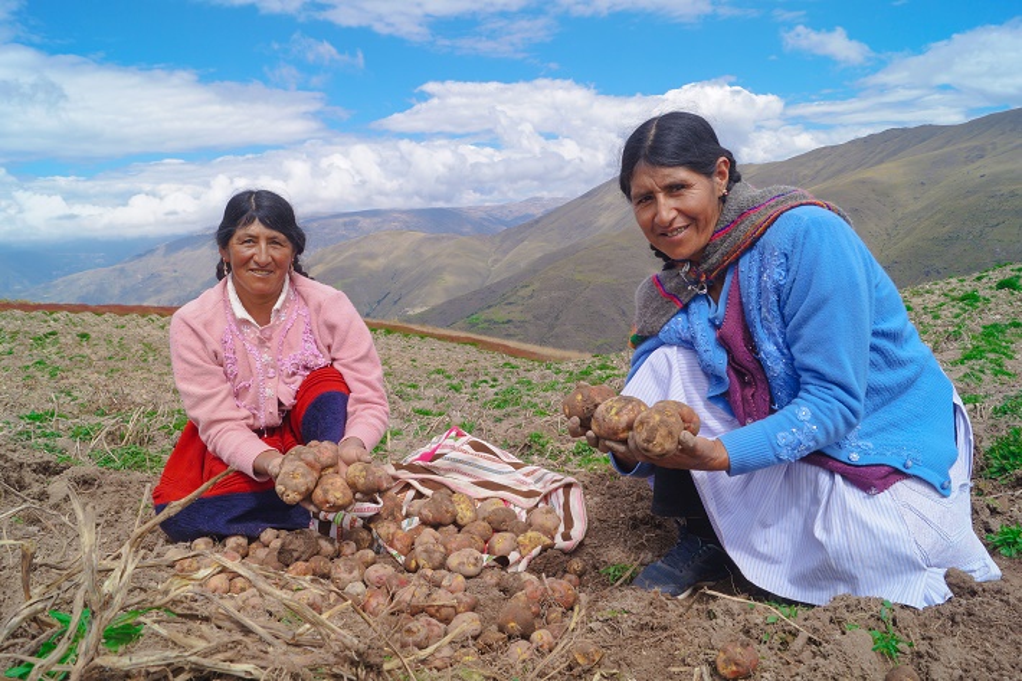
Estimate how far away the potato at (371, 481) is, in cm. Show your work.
Edges: (345, 480), (392, 480)
True span ≈ 9.0 cm
Apparent span = 392 - 345 = 47 px
Focal length ≈ 770 px
Depth = focal length · true span / apparent span = 770 · 9.0 / 47 = 147.4 cm
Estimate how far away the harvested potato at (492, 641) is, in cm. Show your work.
Edges: (477, 640), (508, 640)
True span ≈ 4.6 cm
Apparent span = 508 - 477 = 31 px
Depth = focal length · true span / apparent span = 770 · 4.6 / 31 = 114.3 cm
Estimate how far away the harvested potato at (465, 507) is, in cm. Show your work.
Edges: (458, 492), (464, 526)
True span ≈ 6.9 cm
Apparent span = √((464 - 458)² + (526 - 492)²) = 35 px
Depth = focal length · true span / apparent span = 770 · 6.9 / 35 = 151.8 cm
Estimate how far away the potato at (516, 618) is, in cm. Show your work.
Edges: (496, 620), (535, 620)
True span ≈ 6.2 cm
Apparent span = 535 - 496 = 39 px
Depth = focal length · true span / apparent span = 770 · 6.2 / 39 = 122.4 cm
